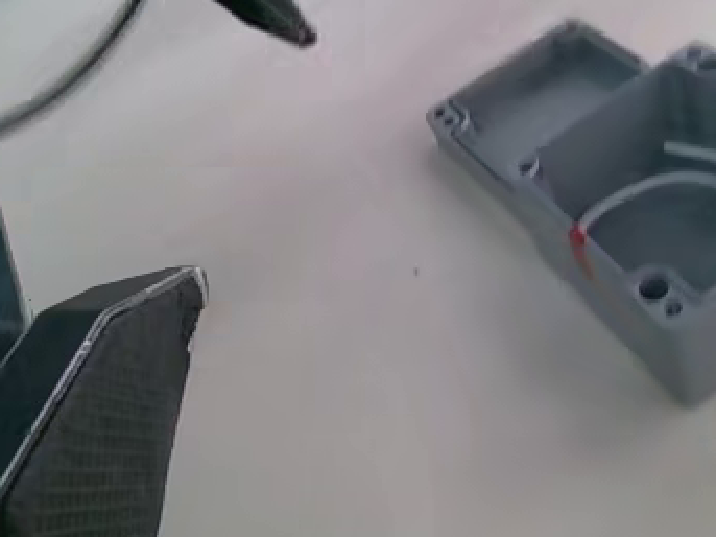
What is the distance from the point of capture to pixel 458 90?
1.142ft

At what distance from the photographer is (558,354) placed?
246mm

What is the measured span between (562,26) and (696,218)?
0.371ft

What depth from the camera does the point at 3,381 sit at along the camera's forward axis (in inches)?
2.87

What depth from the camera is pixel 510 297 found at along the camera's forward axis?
26.7 centimetres

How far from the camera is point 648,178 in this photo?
9.95 inches

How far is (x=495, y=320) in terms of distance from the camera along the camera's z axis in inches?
10.40

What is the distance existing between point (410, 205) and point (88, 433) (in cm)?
25.1

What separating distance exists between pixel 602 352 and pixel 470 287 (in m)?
0.055

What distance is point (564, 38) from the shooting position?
1.027ft

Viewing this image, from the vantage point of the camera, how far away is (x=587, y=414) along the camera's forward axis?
0.228 m

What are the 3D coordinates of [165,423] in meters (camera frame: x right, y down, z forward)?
(-0.021, 0.017, 0.093)

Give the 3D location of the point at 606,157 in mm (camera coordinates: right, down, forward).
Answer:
(78, -34, 248)

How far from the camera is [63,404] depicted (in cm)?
6.9

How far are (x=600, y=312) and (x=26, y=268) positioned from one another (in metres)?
0.280

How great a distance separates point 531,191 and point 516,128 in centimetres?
8.0

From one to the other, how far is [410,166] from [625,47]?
0.101 m

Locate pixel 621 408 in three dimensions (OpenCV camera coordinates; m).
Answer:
(0.075, 0.040, 0.225)
